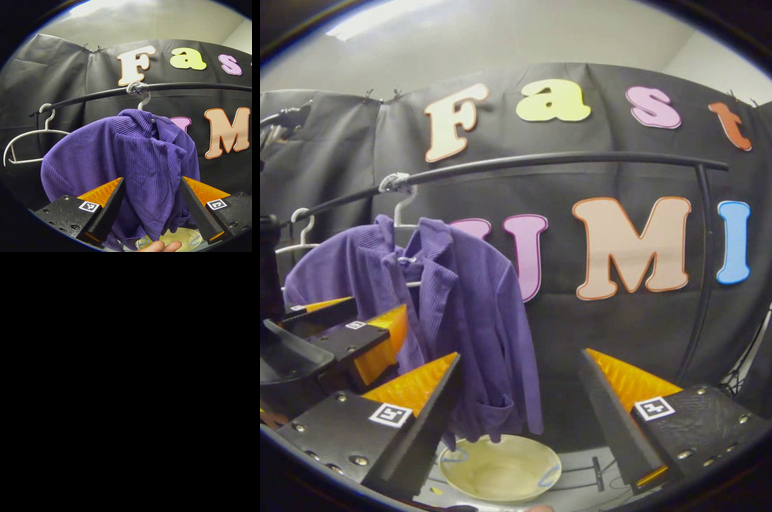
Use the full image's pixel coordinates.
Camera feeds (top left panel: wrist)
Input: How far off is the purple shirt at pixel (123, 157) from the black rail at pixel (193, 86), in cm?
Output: 21.8 centimeters.
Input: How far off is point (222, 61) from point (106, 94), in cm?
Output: 76.5 centimeters.
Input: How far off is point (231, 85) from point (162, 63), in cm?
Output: 49.1 centimeters.
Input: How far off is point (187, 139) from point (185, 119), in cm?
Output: 29.1 centimeters.
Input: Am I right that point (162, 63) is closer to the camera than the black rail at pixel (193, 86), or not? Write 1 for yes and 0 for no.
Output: 0
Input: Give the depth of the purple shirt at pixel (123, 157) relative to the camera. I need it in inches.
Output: 6.8 inches.
